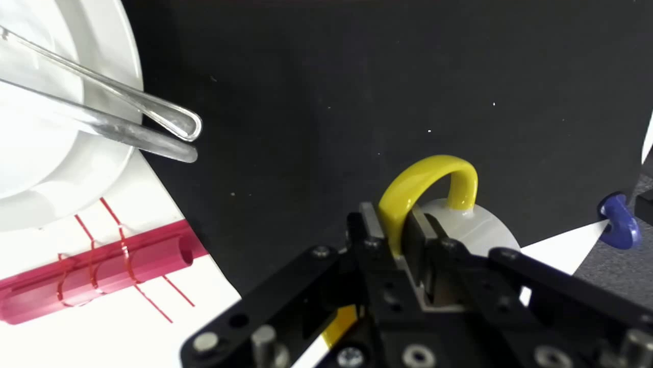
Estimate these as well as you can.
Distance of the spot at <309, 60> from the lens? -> 24 cm
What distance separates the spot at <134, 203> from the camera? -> 28 cm
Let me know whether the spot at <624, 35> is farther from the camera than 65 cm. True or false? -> false
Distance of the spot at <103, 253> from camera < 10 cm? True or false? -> false
